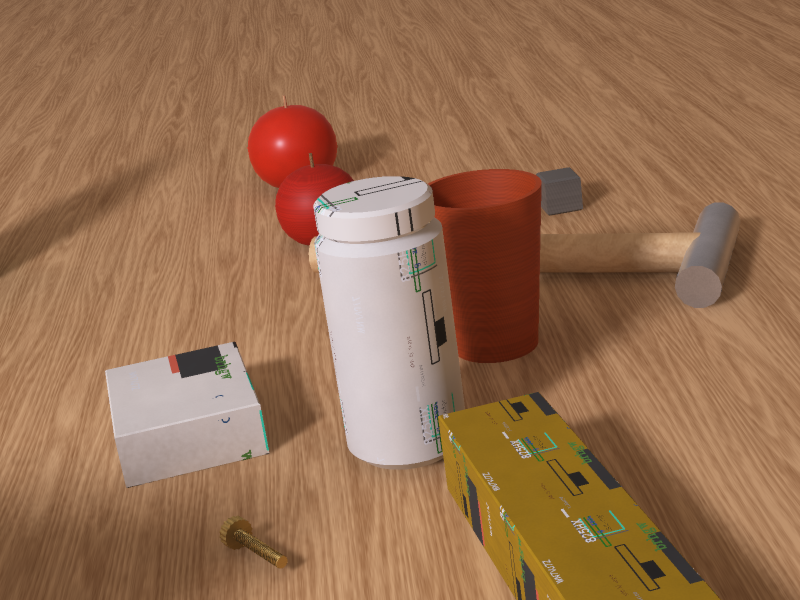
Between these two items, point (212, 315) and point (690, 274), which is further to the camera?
point (212, 315)

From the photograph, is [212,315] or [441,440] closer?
[441,440]

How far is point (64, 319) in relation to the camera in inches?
35.52

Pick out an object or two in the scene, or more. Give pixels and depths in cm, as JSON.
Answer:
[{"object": "jar", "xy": [388, 318], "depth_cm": 61.6}, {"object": "bolt", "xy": [242, 537], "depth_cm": 59.6}]

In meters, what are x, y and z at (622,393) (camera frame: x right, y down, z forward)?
(0.115, 0.049, 0.696)

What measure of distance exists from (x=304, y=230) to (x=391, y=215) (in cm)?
35.0

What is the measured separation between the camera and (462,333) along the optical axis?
0.75 m

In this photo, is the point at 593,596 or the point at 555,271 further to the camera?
the point at 555,271

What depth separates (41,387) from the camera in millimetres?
802

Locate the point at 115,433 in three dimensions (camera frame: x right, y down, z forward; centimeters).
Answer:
(-14.1, 6.6, 66.3)

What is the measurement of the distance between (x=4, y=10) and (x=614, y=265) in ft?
5.84

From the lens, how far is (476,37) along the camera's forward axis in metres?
1.59

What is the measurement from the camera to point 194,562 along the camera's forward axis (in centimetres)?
59.9

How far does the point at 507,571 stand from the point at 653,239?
34.0cm

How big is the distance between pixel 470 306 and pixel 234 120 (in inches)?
27.03

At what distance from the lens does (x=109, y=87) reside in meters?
1.60

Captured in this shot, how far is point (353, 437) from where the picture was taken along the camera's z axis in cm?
65.4

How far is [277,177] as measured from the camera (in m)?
1.08
